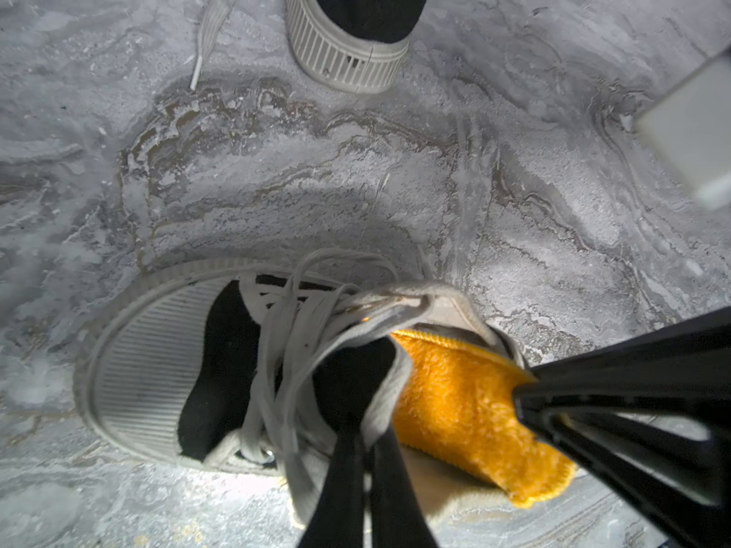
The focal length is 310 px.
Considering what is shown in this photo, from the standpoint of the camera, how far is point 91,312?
157 millimetres

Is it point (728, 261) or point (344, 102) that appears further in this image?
point (728, 261)

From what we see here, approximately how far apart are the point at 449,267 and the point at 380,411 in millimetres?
159

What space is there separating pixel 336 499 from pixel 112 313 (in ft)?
0.488

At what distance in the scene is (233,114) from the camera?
0.183 metres

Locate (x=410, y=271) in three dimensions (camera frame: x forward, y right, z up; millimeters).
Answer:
(219, 33, 2)

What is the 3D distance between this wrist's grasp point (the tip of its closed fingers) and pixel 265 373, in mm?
49

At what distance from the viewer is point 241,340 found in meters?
0.152

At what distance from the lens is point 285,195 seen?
19.1cm

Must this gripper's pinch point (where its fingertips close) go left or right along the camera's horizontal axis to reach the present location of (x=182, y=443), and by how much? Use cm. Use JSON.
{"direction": "left", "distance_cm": 9.1}

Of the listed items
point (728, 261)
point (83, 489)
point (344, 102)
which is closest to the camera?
point (83, 489)

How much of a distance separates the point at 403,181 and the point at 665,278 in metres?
0.320

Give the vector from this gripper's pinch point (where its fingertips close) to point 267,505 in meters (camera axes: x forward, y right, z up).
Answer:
(0.086, -0.058, -0.078)

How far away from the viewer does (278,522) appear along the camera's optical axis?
0.608ft

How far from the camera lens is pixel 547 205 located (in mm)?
269

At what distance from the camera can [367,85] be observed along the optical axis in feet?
0.624

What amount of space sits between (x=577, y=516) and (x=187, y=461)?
30.9cm

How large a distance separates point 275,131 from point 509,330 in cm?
22.2

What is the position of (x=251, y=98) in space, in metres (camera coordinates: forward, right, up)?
(0.187, -0.071, 0.102)

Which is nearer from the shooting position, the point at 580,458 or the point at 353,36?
the point at 580,458

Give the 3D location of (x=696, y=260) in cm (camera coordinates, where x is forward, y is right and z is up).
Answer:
(34.6, 38.0, 1.5)

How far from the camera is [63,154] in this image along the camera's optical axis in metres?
0.155

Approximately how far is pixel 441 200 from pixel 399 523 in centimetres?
20.3

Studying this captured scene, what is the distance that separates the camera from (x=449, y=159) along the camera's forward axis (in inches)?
9.23

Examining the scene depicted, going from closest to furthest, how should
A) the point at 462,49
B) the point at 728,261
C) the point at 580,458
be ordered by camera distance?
the point at 580,458 → the point at 462,49 → the point at 728,261

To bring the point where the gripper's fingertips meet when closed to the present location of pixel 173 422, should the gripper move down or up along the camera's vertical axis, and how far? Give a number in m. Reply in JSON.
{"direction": "down", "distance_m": 0.021}

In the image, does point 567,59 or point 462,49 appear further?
point 567,59
